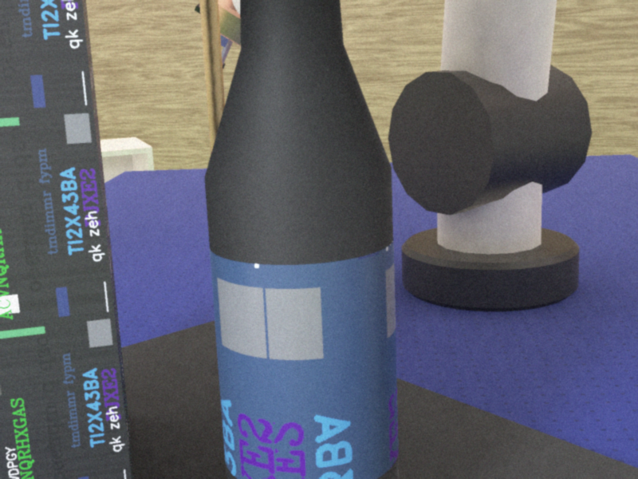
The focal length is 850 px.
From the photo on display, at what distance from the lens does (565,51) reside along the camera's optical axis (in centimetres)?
283.2

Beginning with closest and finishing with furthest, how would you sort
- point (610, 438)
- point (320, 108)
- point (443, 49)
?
point (320, 108)
point (610, 438)
point (443, 49)

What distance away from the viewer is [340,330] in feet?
0.846

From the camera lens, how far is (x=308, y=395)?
0.260m

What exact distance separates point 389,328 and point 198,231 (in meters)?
0.617

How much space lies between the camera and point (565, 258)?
59.4 cm

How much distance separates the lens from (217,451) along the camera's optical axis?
385 millimetres

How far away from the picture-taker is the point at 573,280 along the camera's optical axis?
605 mm

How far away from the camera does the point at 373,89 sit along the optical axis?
10.286 ft

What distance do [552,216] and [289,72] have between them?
0.669m

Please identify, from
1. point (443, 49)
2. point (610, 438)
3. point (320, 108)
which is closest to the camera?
point (320, 108)

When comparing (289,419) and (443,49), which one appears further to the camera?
(443,49)

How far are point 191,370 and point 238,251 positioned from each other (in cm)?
24.0

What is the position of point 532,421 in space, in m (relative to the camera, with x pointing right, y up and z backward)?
(0.105, -0.090, -0.422)

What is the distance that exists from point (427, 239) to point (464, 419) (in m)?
0.259

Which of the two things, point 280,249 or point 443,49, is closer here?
point 280,249

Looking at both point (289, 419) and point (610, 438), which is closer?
point (289, 419)

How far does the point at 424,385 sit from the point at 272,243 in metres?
0.246

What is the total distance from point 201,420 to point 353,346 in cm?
17.9

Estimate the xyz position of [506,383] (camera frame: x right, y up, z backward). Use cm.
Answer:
(10.3, -7.9, -46.9)

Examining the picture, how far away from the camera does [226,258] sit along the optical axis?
26.1cm

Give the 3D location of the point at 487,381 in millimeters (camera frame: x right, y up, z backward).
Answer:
(93, -78, -473)

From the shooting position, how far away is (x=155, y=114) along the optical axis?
3549 millimetres
